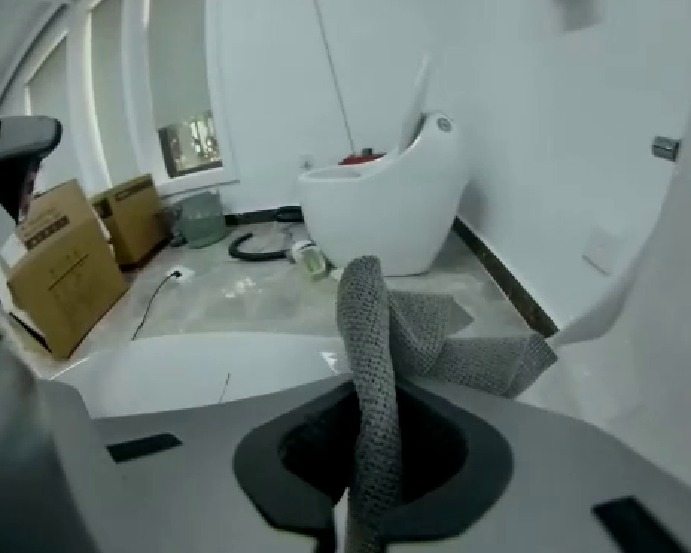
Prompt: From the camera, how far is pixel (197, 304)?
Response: The depth is 39 in.

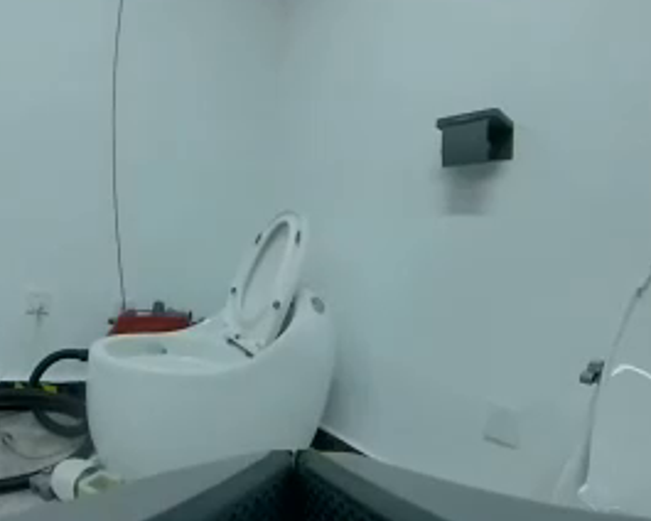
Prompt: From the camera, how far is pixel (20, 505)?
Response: The depth is 27 in.

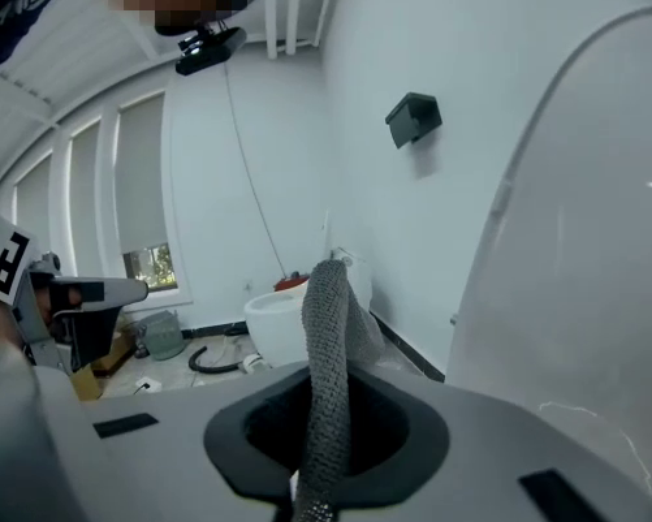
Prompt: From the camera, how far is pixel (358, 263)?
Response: The depth is 36 in.

